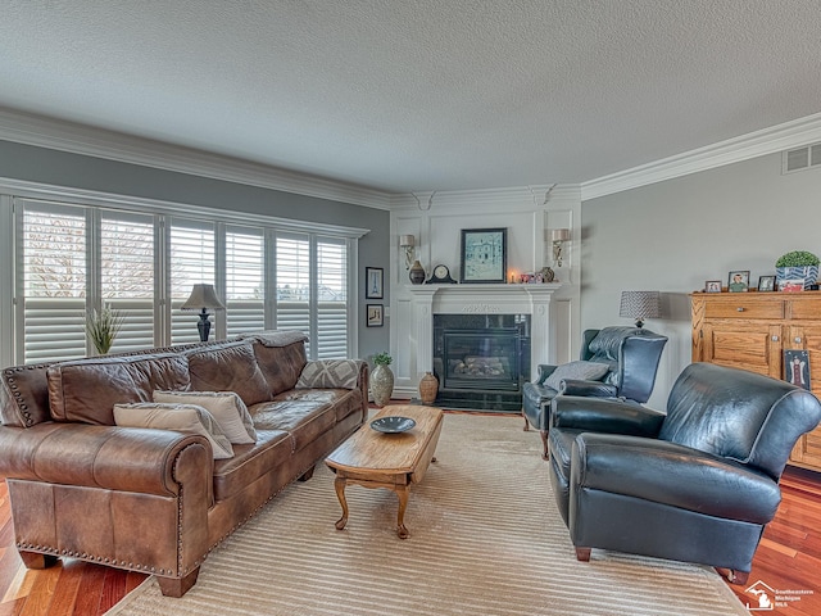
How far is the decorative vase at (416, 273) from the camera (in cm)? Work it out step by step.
Edges: (417, 259), (417, 284)
True size ≈ 33.0 cm
Apparent size = 284 - 259 = 25 px
Focal length ≈ 400 px
Depth = focal length · true size / apparent size = 400 · 33.0 / 25 = 528.0 cm
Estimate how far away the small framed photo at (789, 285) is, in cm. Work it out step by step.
Edges: (778, 287), (804, 286)
True size ≈ 20.8 cm
Apparent size = √((804 - 778)² + (287 - 286)²) = 26 px
Depth = focal length · true size / apparent size = 400 · 20.8 / 26 = 320.0 cm
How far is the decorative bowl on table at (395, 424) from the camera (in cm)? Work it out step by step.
Edges: (370, 425), (415, 425)
True size ≈ 30.6 cm
Apparent size = 415 - 370 = 45 px
Depth = focal length · true size / apparent size = 400 · 30.6 / 45 = 272.0 cm
